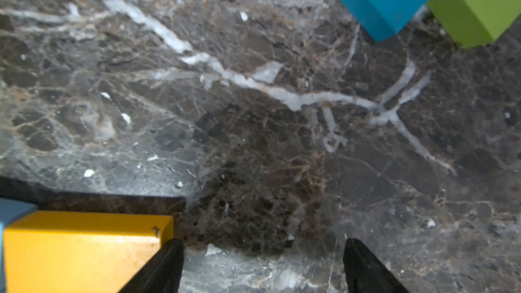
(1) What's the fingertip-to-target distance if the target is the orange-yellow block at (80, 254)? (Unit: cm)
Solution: 7.4
